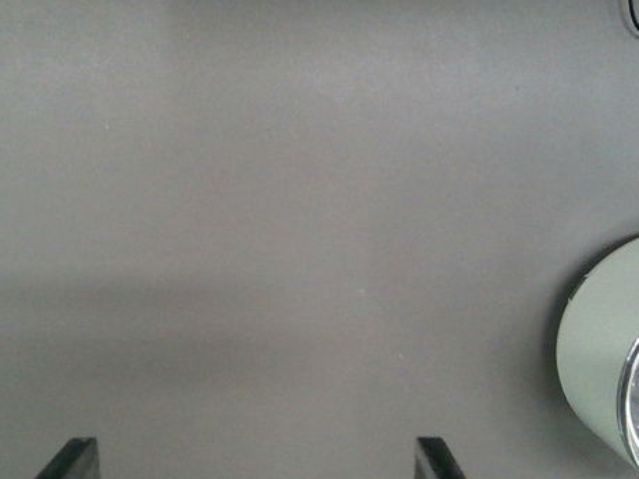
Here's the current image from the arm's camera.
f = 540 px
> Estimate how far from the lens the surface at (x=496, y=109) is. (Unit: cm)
54.5 cm.
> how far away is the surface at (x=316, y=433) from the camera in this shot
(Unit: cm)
59.7 cm.
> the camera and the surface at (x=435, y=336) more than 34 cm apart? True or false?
True.
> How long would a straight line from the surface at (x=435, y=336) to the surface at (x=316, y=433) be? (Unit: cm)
17.1 cm.
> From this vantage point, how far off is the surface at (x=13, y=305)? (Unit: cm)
55.3 cm.
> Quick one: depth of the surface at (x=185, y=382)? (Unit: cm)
57.8 cm.
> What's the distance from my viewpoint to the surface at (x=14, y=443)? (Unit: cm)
58.1 cm.
